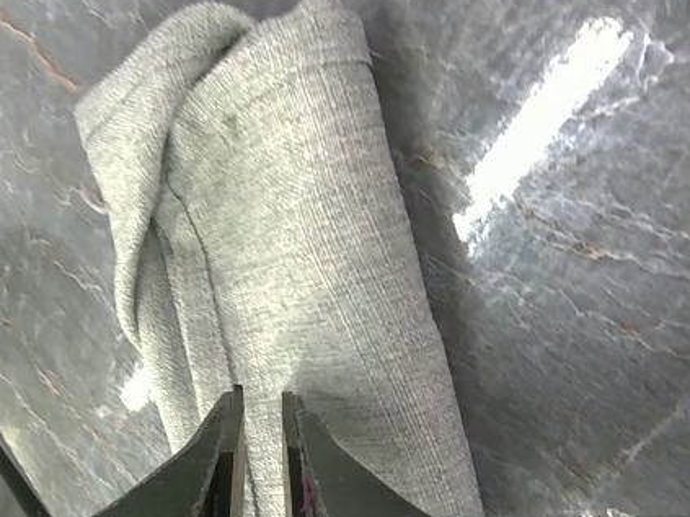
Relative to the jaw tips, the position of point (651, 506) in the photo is lower.
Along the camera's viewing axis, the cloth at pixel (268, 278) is 0.151 m out.
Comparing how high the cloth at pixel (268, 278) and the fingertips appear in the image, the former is higher.
